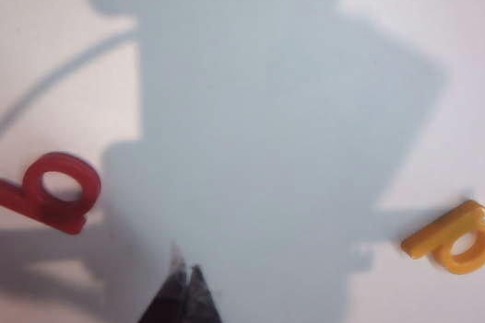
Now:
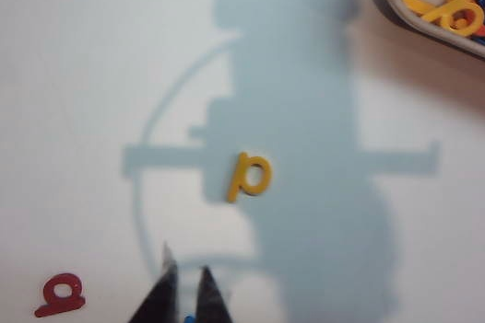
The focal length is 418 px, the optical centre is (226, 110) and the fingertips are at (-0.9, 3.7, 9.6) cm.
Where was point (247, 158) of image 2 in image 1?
[479, 220]
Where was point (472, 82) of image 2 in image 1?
out of view
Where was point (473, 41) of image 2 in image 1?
out of view
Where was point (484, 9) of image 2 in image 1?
out of view
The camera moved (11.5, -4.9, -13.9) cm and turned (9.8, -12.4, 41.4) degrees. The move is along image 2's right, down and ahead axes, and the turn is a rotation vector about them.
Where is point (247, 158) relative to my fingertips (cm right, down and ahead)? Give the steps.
Same point in image 1: (479, 220)
Lens distortion: small
Without the rotation = (479, 220) rotated by (-9.8, 12.4, -41.4) degrees = (665, 43)
Disparity in x = 665 - 247 = 418 px
Pixels from centre = 665 - 226 = 439 px
Depth = (focal length * move right - pixels from centre * move ahead) / disparity = (418 * 11.5 - 439 * (-13.9)) / 418 = (4807 - (-6102.1)) / 418 = 10909.1 / 418 = 26.1 cm
Right of the camera = (x - centre x) * depth / focal length = (247 - 226) * 26.1 / 418 = 1.3 cm
Down from the camera = (y - centre y) * depth / focal length = (158 - 110) * 26.1 / 418 = 3.0 cm
Offset = (right, down, depth) - fingertips = (1.3, 3.0, 26.1) - (-0.9, 3.7, 9.6) = (2.2, -0.7, 16.5) cm
Would the fingertips close on that exact spot? no
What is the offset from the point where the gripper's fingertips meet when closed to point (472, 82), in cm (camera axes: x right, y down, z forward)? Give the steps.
Same point in image 1: out of view, so can't triangulate
Estimated depth ≈ 25.6 cm
Right of the camera ≈ 14.9 cm
Down from the camera ≈ -1.7 cm
Offset = (right, down, depth) - fingertips = (14.9, -1.7, 25.6) - (-0.9, 3.7, 9.6) = (15.8, -5.4, 16.0) cm
Would the fingertips close on that exact spot? no
